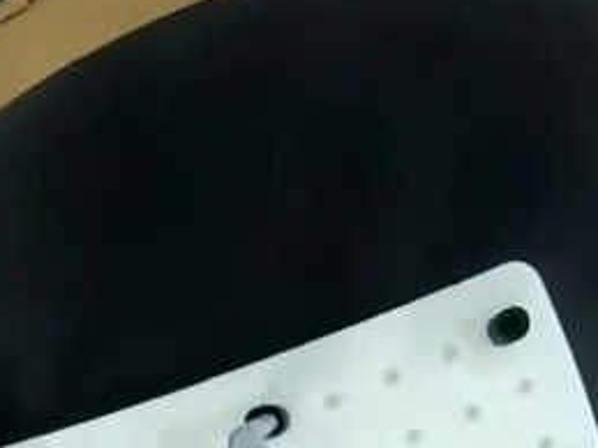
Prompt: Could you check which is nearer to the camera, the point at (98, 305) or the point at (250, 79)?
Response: The point at (98, 305), it seems.

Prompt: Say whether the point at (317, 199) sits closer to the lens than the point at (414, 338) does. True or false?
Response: False

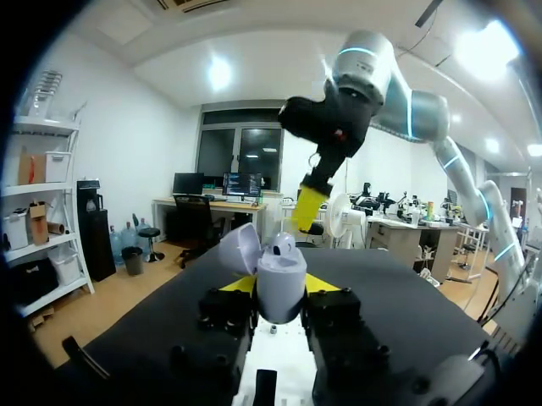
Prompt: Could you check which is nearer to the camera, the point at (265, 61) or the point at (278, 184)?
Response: The point at (265, 61), it seems.

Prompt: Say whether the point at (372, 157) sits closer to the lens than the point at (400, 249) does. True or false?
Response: False

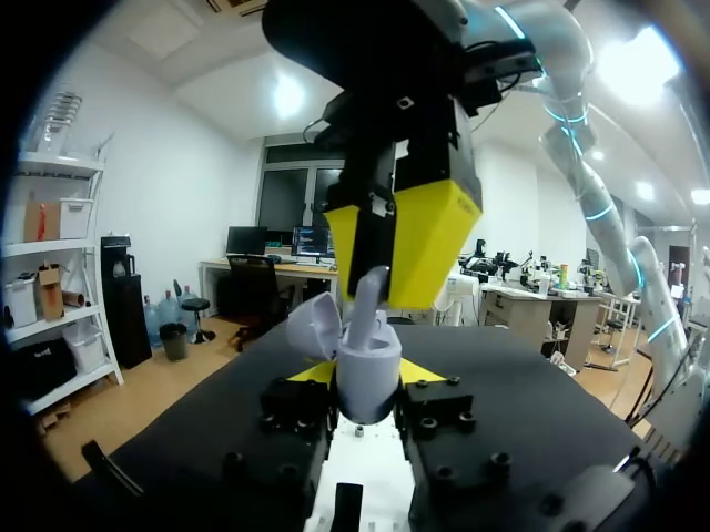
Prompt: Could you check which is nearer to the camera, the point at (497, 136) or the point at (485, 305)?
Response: The point at (485, 305), it seems.

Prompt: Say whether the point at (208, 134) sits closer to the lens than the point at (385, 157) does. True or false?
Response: False

